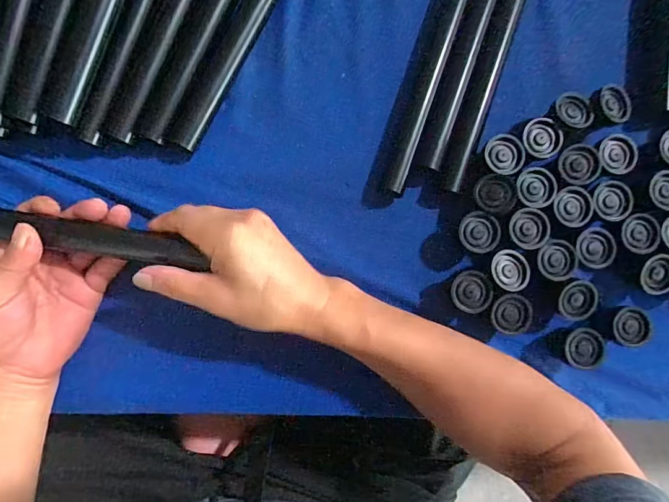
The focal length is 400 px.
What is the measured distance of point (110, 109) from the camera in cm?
34.7

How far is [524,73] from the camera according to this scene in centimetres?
37.8

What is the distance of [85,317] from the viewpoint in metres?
0.334

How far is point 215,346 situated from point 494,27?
0.426 meters

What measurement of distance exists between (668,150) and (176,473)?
1.872 feet

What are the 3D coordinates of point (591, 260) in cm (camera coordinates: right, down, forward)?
(22.2, 0.9, 33.9)

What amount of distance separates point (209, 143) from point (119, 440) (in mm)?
335

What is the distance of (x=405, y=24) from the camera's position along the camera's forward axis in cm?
37.4

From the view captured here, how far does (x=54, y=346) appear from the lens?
0.322m

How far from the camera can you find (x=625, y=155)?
34.4 cm

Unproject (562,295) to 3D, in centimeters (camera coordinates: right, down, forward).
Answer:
(19.4, 3.8, 33.5)

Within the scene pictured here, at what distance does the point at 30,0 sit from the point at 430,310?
0.420 metres

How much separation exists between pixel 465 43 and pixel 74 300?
0.405m

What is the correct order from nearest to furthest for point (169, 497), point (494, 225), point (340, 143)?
point (494, 225) < point (340, 143) < point (169, 497)

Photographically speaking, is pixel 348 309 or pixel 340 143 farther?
pixel 340 143

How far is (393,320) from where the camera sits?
0.309m

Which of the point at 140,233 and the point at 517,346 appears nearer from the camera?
the point at 140,233

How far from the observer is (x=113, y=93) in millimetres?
347

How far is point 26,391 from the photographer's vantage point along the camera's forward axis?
31.0 cm

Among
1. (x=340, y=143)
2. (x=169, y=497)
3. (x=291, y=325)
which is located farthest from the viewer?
(x=169, y=497)

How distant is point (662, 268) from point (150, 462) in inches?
20.96

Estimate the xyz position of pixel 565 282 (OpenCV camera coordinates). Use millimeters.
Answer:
(196, 27, 332)

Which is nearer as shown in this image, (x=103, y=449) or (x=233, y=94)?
(x=233, y=94)
